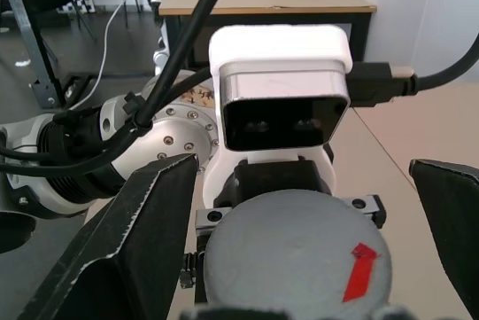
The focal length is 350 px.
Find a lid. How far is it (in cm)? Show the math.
Position in the image: (297, 260)
Endpoints: (214, 230), (389, 291)
Size in pixels = √((389 - 214)² + (291 - 230)²) = 185 px
Actual size ≈ 4.8 cm
Distance from the camera = focal length × actual size / size in pixels = 350 × 4.8 / 185 = 9.1 cm
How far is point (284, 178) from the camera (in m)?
0.142
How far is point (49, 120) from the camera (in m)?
0.225
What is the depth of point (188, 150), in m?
0.224
